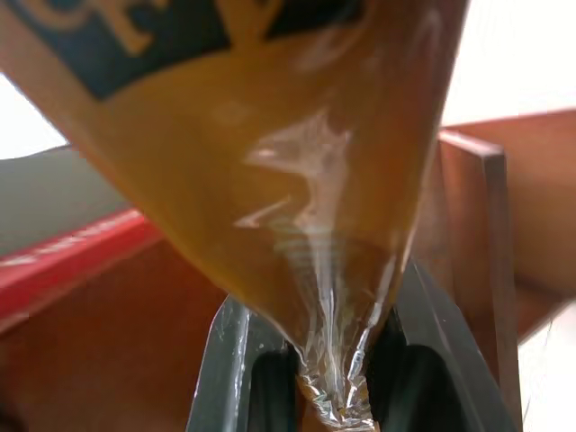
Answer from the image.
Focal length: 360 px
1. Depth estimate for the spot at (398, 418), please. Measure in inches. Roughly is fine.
3 in
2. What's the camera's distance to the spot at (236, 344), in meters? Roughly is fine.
0.06 m
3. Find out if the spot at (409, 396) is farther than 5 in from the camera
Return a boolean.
false
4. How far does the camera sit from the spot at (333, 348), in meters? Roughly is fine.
0.07 m
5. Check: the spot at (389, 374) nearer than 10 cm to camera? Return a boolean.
true
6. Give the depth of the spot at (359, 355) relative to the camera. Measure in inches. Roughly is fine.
3 in
